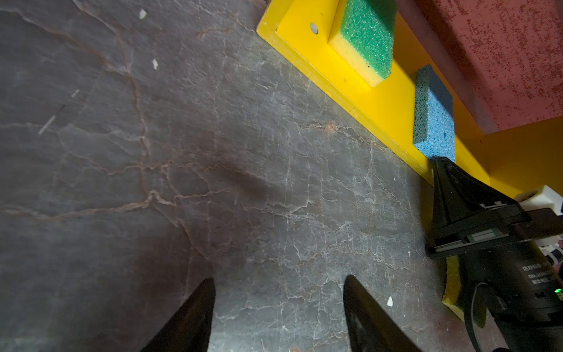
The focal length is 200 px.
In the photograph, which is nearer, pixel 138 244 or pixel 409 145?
pixel 138 244

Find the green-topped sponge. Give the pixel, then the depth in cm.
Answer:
[369,37], 18.8 cm

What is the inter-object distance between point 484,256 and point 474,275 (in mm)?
21

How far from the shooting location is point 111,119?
10.2 centimetres

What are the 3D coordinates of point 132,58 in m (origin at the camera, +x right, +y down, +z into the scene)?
(-0.082, -0.061, 0.112)

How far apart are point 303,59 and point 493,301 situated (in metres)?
0.262

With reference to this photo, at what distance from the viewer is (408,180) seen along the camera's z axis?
0.250 metres

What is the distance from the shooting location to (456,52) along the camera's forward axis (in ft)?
1.431

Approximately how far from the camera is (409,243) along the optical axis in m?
0.229

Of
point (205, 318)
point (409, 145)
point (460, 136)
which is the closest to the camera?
point (205, 318)

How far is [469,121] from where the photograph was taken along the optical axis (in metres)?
0.383

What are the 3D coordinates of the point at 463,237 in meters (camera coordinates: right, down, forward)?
(0.180, 0.058, 0.195)

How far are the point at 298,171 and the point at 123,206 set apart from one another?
0.113 metres

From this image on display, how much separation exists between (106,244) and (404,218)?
26.8cm

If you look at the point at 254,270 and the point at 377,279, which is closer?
the point at 254,270

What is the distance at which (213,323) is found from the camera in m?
0.112

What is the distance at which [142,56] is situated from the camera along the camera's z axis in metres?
0.114

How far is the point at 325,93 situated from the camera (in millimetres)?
193
